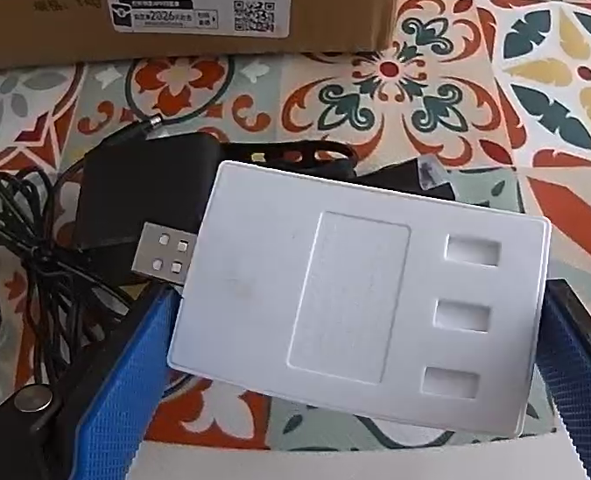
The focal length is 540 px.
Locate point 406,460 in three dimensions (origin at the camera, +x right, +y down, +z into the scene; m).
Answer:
(0.033, 0.071, 0.159)

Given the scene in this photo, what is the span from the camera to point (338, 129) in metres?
0.209

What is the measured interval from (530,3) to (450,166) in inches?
4.39

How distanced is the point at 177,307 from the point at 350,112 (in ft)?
0.406

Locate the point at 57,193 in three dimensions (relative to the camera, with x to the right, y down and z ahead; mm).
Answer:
(-98, -16, 207)

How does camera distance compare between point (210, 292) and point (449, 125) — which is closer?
point (210, 292)

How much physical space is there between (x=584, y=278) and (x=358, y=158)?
97 mm

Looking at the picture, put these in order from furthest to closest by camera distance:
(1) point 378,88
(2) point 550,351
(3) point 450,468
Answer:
(1) point 378,88
(3) point 450,468
(2) point 550,351

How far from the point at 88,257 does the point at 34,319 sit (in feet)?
0.110

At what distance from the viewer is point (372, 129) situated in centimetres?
20.9

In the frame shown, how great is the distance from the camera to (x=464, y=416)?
102 millimetres

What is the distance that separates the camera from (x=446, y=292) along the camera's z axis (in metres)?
0.107

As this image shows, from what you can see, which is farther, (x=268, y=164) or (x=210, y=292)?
(x=268, y=164)

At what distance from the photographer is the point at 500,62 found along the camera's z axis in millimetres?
219

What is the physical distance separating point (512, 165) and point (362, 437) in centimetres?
11.6

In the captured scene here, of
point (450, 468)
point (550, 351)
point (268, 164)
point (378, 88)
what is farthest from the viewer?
point (378, 88)

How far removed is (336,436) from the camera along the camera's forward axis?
0.164m

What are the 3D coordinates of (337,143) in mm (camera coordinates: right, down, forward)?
(15, -34, 190)

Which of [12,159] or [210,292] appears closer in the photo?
[210,292]

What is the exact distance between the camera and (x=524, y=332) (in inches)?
4.07

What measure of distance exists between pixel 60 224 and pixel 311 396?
0.456 feet

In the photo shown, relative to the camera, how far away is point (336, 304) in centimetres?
11.0

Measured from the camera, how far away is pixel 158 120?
0.699 feet
